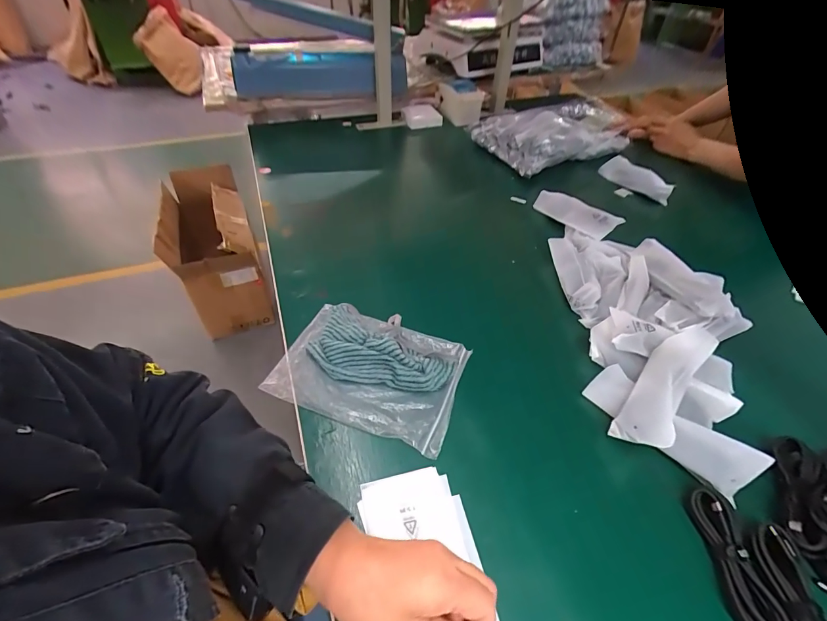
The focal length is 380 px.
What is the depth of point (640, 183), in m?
0.769
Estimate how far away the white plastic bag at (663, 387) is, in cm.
40.1
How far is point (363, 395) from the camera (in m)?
0.429
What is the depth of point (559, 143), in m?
0.829
